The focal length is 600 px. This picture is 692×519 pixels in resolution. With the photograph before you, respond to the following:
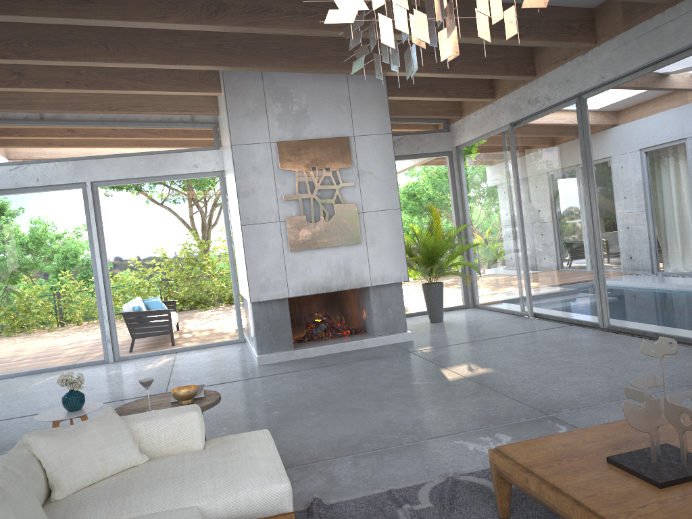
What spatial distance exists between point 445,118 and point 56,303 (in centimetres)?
659

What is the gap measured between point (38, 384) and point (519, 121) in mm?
7272

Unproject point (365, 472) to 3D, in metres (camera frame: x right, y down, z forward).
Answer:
(0.12, 1.27, 3.57)

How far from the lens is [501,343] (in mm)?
6886

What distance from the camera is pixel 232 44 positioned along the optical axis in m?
6.60

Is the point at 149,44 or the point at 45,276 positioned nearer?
the point at 149,44

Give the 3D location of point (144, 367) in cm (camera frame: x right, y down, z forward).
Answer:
(-271, 146, 806)

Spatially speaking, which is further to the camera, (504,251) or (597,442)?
(504,251)

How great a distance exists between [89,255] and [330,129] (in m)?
4.14

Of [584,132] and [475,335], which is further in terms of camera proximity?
[475,335]

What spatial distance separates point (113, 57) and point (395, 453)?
503 cm

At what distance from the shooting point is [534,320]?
26.8 ft

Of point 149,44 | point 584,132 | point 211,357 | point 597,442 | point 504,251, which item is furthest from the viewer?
point 504,251

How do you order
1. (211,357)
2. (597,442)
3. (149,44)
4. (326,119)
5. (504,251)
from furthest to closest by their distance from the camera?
(504,251), (211,357), (326,119), (149,44), (597,442)

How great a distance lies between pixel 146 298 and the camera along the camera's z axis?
355 inches

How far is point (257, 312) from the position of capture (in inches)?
292

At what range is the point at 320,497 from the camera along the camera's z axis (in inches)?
126

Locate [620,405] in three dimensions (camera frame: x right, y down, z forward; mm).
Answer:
(1940, 1031, 4242)

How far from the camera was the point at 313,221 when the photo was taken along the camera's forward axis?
292 inches

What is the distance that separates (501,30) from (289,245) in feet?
11.1

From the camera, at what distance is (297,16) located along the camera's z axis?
5584mm

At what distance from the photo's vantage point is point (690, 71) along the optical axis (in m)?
5.42

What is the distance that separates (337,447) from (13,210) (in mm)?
6832
